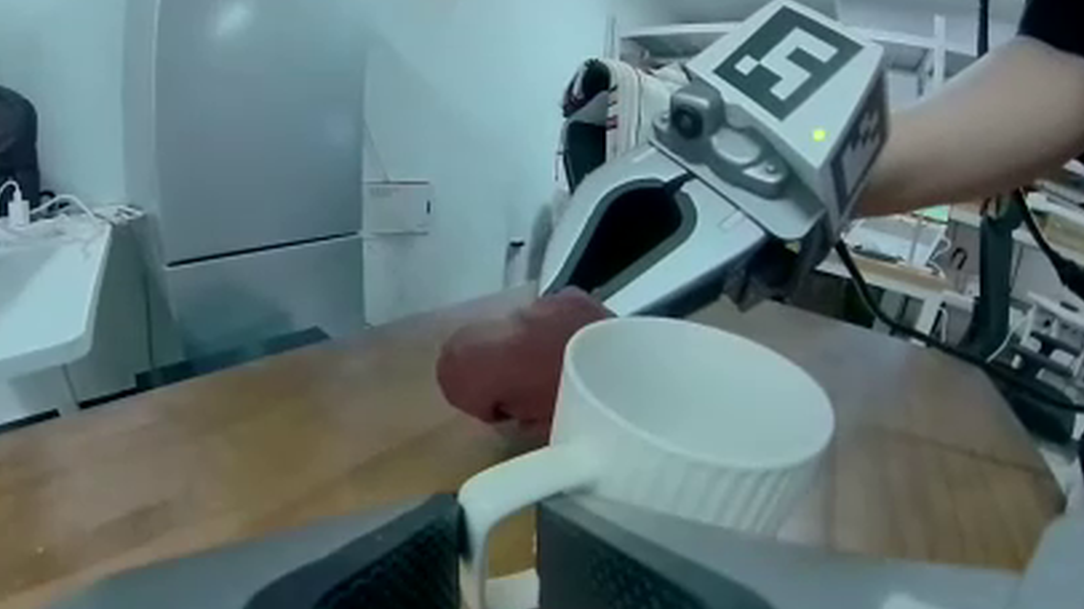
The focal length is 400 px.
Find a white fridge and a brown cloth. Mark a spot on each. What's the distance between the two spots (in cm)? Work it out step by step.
White fridge: at (244, 84), depth ≈ 73.9 cm
Brown cloth: at (497, 367), depth ≈ 16.5 cm
Gap in the image plane ≈ 70.5 cm
Depth gap = 73.9 - 16.5 = 57.4 cm
Distance = sqrt(gap in the image plane^2 + depth gap^2) = sqrt(70.5^2 + 57.4^2) = 90.9 cm
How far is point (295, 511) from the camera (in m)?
0.174
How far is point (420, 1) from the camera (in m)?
1.312
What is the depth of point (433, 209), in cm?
166.9
